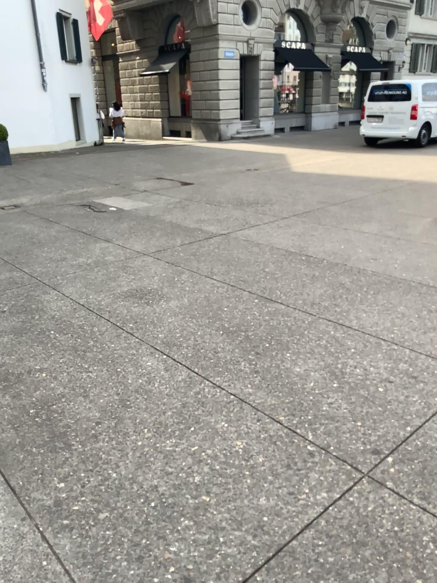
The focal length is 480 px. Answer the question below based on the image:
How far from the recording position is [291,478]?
1969mm

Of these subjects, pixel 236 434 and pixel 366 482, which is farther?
pixel 236 434

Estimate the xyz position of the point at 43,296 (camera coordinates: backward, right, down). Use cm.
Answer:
(-394, -143, 9)

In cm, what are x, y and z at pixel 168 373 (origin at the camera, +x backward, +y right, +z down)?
(-277, -28, 51)

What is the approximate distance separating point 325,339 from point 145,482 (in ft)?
5.09

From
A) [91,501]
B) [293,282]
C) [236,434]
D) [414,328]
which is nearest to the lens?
[91,501]

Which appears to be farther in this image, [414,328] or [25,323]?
[25,323]

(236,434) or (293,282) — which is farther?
(293,282)

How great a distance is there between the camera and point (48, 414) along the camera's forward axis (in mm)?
2434

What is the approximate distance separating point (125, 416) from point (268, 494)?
2.77 feet

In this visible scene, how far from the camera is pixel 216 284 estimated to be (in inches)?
159

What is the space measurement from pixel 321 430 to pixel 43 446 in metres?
1.29

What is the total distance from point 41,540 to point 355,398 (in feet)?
5.14

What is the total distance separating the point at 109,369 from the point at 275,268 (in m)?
2.02

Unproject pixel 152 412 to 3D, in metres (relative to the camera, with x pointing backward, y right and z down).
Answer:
(-2.43, -0.33, 0.64)

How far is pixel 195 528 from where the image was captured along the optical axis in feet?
5.78

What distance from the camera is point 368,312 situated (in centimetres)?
343

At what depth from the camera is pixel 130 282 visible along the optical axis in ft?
13.6

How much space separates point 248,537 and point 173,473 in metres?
0.44

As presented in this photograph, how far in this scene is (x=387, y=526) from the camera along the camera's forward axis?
1738 mm

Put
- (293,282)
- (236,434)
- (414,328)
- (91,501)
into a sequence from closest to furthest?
(91,501), (236,434), (414,328), (293,282)

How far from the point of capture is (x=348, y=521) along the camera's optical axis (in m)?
1.76

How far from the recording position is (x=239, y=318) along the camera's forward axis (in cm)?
340
